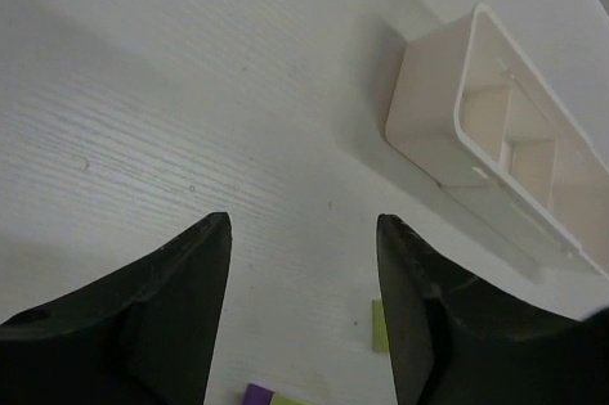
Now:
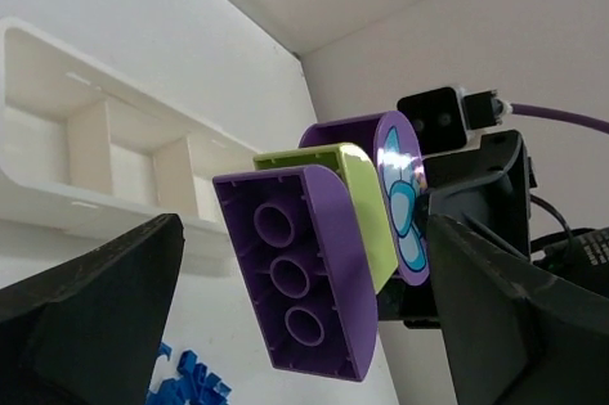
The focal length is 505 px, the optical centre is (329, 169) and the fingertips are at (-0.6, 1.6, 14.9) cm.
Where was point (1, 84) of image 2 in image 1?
[468, 57]
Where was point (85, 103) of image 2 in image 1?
[492, 87]
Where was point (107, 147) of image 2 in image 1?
[502, 130]
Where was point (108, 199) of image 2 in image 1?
[506, 177]
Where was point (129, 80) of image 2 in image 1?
[540, 76]
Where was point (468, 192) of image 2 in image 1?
out of view
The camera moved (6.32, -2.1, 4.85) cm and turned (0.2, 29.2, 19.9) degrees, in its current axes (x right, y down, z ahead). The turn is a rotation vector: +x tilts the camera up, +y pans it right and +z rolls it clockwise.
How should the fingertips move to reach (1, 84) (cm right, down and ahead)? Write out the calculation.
Match in image 1: (468, 57)
Lens distortion: small
Without the rotation = (468, 57) rotated by (-0.2, -29.2, -19.9) degrees = (163, 62)
Parallax in x = 163 - 1 = 162 px
Pixels from centre = 163 - 329 = -166 px
Depth = (focal length * move right - pixels from centre * move ahead) / parallax = (505 * 6.32 - (-166) * 4.85) / 162 = (3191.6 - (-805.1)) / 162 = 3996.7 / 162 = 24.7 cm
Right of the camera ≈ -16.2 cm
Down from the camera ≈ -4.2 cm
From the fingertips = (right, down, depth) - fingertips = (-16.2, -4.2, 24.7) - (-0.6, 1.6, 14.9) = (-15.6, -5.8, 9.8) cm
Between the fingers? no
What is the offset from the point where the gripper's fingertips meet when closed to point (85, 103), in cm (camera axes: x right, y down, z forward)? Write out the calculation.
Match in image 1: (492, 87)
Lens distortion: small
Without the rotation = (492, 87) rotated by (-0.2, -29.2, -19.9) degrees = (196, 85)
Parallax in x = 196 - 85 = 111 px
Pixels from centre = 196 - 329 = -133 px
Depth = (focal length * move right - pixels from centre * move ahead) / parallax = (505 * 6.32 - (-133) * 4.85) / 111 = (3191.6 - (-645.05)) / 111 = 3836.65 / 111 = 34.6 cm
Right of the camera ≈ -16.9 cm
Down from the camera ≈ -4.5 cm
From the fingertips = (right, down, depth) - fingertips = (-16.9, -4.5, 34.6) - (-0.6, 1.6, 14.9) = (-16.3, -6.1, 19.7) cm
Between the fingers? no
